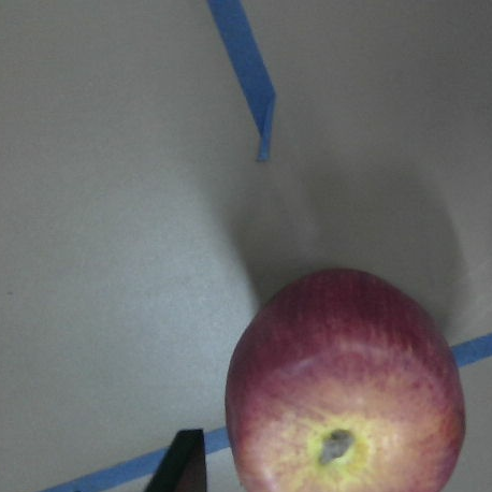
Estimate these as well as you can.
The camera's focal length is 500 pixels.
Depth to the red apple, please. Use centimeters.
13.1 cm
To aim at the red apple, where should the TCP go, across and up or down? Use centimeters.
left 0.4 cm, up 2.1 cm
